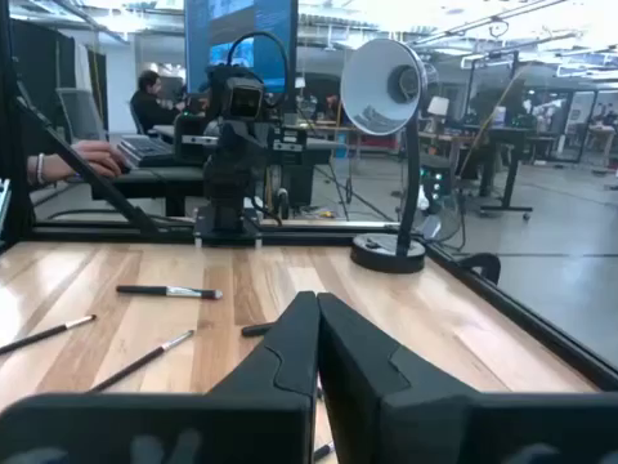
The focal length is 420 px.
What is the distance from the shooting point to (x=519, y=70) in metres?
4.71

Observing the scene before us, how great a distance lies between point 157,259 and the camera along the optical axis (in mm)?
654

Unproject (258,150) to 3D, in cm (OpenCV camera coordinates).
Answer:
(-6.8, -10.7, 54.5)

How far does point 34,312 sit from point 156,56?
479.6 cm

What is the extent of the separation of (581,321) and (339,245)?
2.26 metres

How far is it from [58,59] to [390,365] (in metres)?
4.33

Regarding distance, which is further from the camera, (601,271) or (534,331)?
(601,271)

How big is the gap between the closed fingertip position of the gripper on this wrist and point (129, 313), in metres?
0.44

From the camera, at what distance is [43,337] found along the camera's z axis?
16.36 inches

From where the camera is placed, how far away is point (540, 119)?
5.10m

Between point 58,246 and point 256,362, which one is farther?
point 58,246

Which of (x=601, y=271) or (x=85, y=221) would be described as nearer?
(x=85, y=221)

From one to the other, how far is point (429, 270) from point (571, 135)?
17.933 ft

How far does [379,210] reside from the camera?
4.04 meters

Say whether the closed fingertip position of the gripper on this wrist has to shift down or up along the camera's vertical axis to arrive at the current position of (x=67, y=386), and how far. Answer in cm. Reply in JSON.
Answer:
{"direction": "down", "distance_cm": 11.8}

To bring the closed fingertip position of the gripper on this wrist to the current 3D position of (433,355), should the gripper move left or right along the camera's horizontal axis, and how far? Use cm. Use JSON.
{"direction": "right", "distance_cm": 13.2}

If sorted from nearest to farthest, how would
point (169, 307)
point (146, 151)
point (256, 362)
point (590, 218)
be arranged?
point (256, 362) → point (169, 307) → point (146, 151) → point (590, 218)

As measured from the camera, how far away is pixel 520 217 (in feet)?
15.49

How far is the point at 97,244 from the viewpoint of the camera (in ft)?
2.29

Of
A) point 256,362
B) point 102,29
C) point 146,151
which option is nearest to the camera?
point 256,362

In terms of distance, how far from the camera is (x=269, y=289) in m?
0.59

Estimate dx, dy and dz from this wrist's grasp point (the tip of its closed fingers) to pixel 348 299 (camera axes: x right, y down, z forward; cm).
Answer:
(5.1, 7.3, 46.8)

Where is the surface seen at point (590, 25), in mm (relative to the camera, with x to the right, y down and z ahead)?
(3050, -2251, 4789)

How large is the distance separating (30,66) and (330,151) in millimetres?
3281

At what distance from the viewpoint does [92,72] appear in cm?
442.6

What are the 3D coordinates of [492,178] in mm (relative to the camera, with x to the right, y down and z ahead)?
(1979, -580, 4701)

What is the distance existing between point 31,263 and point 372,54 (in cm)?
59.4
